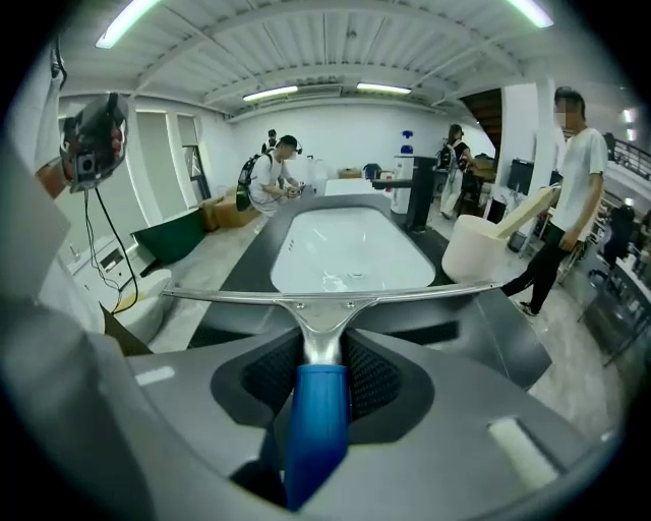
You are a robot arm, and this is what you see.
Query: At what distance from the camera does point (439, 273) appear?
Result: 25.1 cm.
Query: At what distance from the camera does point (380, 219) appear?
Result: 47.6 cm.
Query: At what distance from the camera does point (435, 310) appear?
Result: 19.3 cm.
